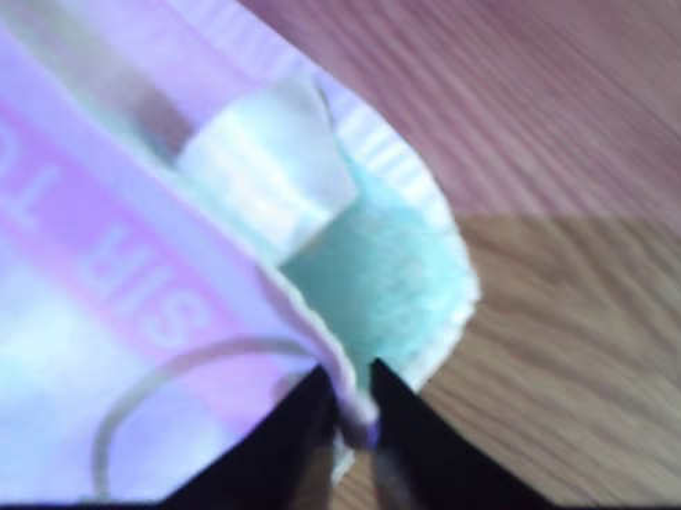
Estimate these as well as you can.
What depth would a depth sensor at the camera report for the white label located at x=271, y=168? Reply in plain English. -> 15.1 cm or so.
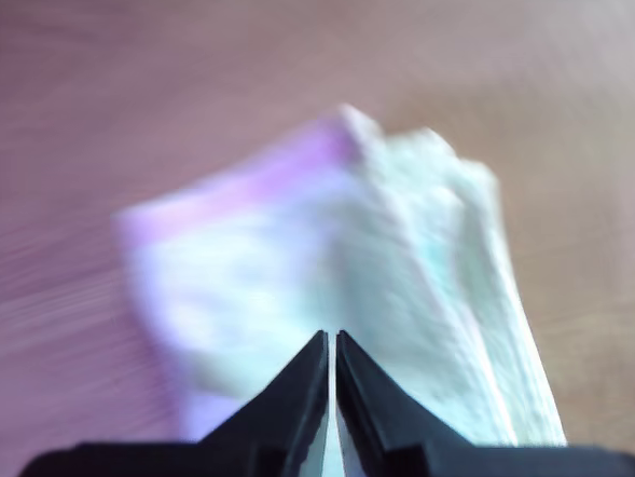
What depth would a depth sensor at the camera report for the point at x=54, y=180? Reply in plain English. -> 21.4 cm or so.
